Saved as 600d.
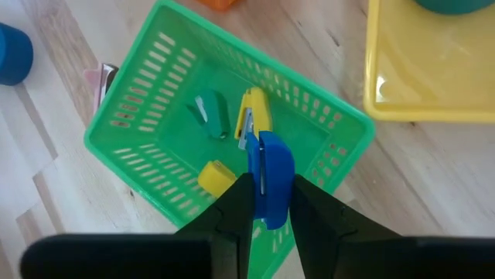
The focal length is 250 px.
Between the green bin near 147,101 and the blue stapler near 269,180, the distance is 5.4 inches.
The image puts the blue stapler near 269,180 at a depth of 3.7 inches.
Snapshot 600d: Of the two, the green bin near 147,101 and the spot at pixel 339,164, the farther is the green bin near 147,101.
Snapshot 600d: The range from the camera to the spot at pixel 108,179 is 9.2 inches.
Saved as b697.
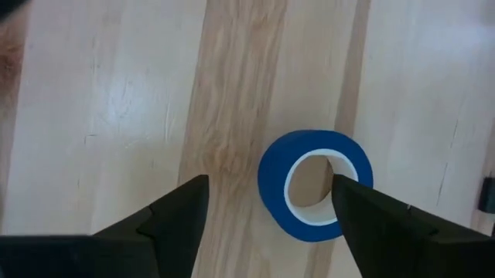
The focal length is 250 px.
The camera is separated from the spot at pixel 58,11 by 5.1 inches.
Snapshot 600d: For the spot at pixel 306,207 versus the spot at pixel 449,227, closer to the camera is the spot at pixel 306,207.
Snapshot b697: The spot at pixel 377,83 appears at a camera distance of 6.4 inches.
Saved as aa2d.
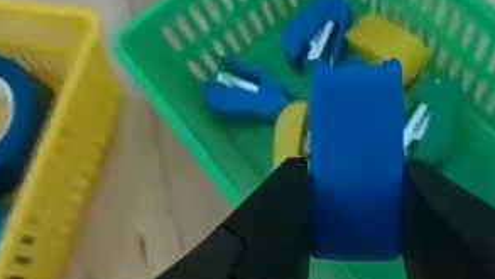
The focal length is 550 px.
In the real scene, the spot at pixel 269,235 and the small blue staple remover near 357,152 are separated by 1.3 inches, point to point.
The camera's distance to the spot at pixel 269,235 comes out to 2.9 inches.
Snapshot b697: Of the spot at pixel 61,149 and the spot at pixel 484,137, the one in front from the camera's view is the spot at pixel 61,149.
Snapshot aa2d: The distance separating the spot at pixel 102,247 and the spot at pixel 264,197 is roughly 7.1 inches.
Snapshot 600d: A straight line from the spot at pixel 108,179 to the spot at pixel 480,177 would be 11.3 inches long.
